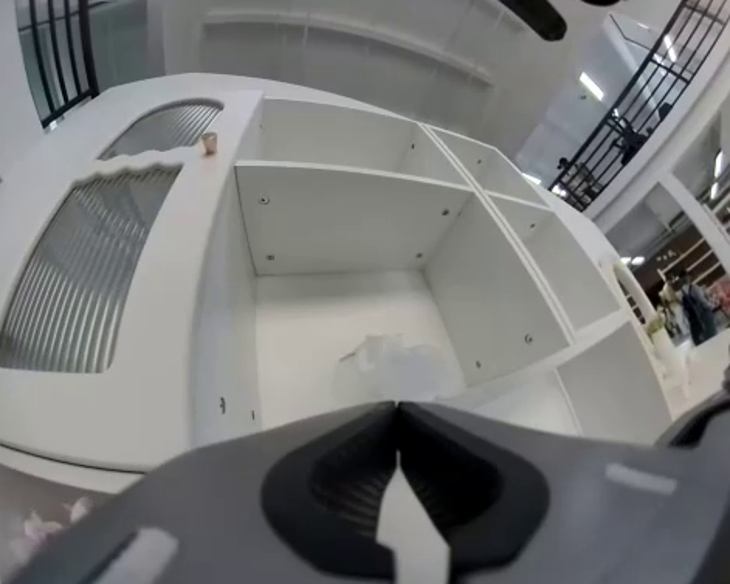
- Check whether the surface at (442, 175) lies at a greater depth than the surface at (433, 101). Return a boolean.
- False
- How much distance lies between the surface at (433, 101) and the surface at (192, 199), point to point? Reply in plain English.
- Around 5.50 meters.
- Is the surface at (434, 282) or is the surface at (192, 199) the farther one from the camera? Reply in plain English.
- The surface at (434, 282).
